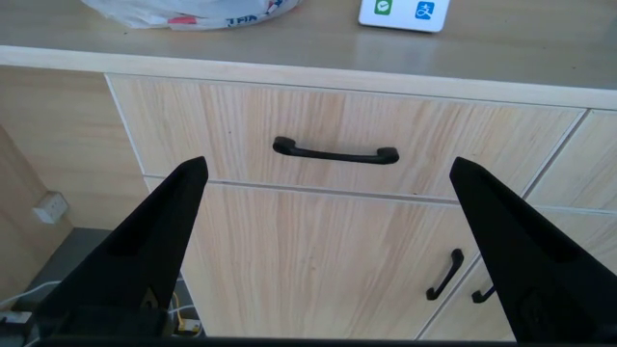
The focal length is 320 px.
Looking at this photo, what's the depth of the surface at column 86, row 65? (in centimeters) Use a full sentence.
The surface at column 86, row 65 has a depth from the camera of 27.0 cm.

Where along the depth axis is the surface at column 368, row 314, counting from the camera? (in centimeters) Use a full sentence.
The surface at column 368, row 314 has a depth from the camera of 55.7 cm.

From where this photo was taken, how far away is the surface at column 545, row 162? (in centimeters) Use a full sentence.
The range from the camera to the surface at column 545, row 162 is 31.2 cm.

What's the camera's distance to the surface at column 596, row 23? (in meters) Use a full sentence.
The z-distance from the camera to the surface at column 596, row 23 is 0.413 m.

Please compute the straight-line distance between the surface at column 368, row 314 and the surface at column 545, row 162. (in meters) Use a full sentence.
The distance separating the surface at column 368, row 314 and the surface at column 545, row 162 is roughly 0.375 m.

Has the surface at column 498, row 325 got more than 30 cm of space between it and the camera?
yes

